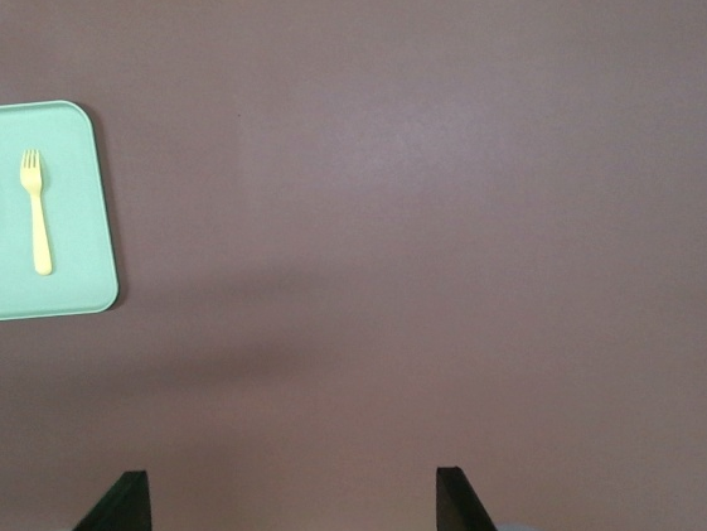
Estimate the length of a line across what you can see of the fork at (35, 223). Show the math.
Actual size ≈ 15.5 cm
Edge pixels: (28, 150), (41, 273)
Apparent size = √((41 - 28)² + (273 - 150)²) = 124 px
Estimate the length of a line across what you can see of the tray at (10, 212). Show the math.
Actual size ≈ 26.7 cm
Edge pixels: (2, 106), (19, 316)
Apparent size = √((19 - 2)² + (316 - 106)²) = 211 px
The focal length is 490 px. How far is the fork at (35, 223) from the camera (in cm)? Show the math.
Depth = focal length × actual size / apparent size = 490 × 15.5 / 124 = 61.2 cm
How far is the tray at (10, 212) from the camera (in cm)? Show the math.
Depth = focal length × actual size / apparent size = 490 × 26.7 / 211 = 62.0 cm
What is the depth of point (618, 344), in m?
0.642
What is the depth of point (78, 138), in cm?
60.3
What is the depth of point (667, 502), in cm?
68.5
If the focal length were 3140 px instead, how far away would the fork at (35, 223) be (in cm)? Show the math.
Depth = focal length × actual size / apparent size = 3140 × 15.5 / 124 = 392.5 cm
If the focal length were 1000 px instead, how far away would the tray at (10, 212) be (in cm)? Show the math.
Depth = focal length × actual size / apparent size = 1000 × 26.7 / 211 = 126.5 cm
